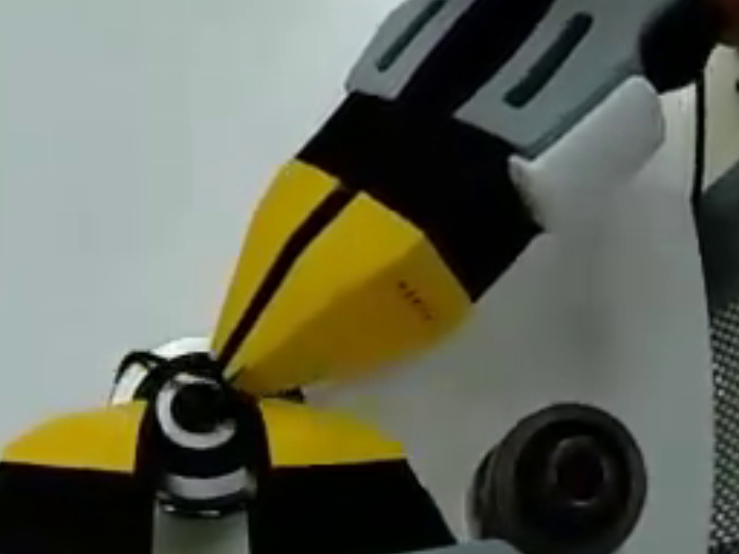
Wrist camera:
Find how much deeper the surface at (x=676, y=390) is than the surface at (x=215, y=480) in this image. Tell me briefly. Around 4.6 centimeters, I think.
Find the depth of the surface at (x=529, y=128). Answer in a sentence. Its depth is about 10.0 centimeters.
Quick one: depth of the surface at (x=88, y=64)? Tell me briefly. Estimated at 22.5 centimeters.
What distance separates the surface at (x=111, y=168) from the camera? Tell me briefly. 19.4 centimeters.
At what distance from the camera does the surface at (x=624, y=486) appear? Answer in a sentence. I'd estimate 13.5 centimeters.
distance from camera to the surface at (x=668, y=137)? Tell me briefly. About 24.8 centimeters from the camera.
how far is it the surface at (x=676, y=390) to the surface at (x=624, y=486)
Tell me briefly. 5.3 centimeters or so.
